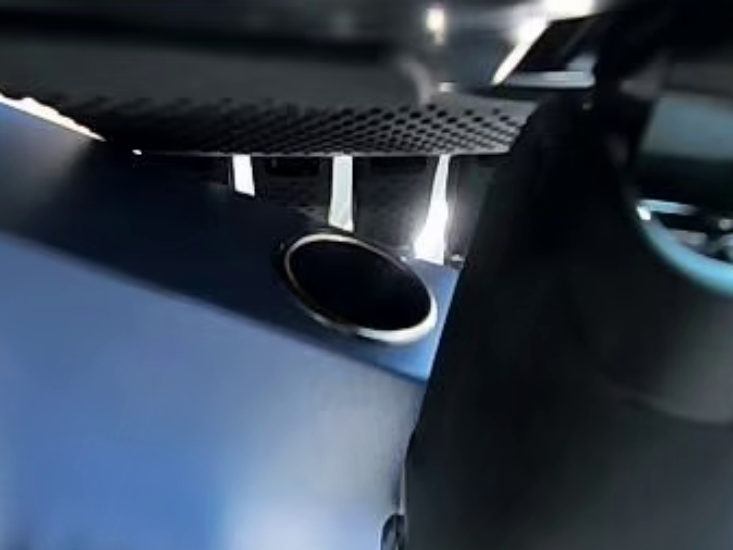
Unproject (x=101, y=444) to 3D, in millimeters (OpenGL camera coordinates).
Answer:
(-57, -36, -134)

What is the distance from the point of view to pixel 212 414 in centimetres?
10.5

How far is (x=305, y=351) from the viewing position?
84mm

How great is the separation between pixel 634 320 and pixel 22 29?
0.057 m

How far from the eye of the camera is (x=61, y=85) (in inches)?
2.64

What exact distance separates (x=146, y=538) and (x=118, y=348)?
7.2cm

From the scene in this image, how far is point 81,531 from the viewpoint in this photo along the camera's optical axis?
150 mm

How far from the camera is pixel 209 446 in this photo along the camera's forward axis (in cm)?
11.6

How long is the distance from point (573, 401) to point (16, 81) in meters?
0.062

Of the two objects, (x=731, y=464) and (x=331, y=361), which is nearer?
(x=731, y=464)

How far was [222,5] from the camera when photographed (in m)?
0.054

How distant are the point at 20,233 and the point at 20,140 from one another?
0.016 metres

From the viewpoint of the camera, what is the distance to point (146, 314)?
0.091 m

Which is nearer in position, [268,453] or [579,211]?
[579,211]

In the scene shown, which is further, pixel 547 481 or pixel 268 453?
pixel 268 453

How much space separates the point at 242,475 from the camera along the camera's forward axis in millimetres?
120

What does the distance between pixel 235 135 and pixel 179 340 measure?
0.098 feet

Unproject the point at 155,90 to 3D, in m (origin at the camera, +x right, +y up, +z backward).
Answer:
(-0.021, 0.019, -0.067)

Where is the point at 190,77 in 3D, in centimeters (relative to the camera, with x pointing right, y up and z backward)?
(-1.7, 1.9, -6.3)

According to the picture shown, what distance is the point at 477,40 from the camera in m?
0.058
